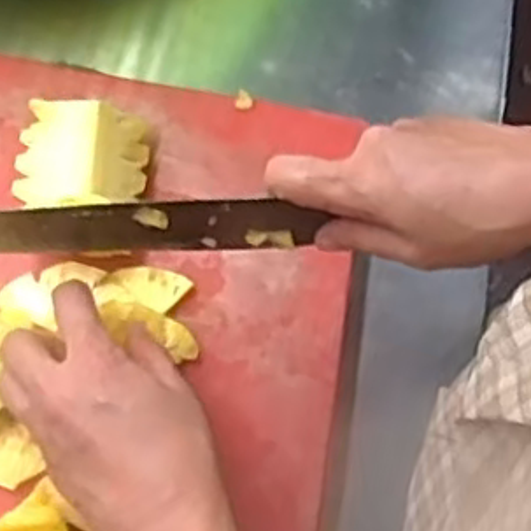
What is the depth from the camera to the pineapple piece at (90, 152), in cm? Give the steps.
Edges: (16, 156), (151, 155)
Real size across the view ≈ 7.9 cm
Apparent size = √((151 − 16)² + (156 − 155)²) = 135 px
Focal length ≈ 1020 px
Depth = focal length × real size ÷ apparent size = 1020 × 7.9 ÷ 135 = 59.7 cm
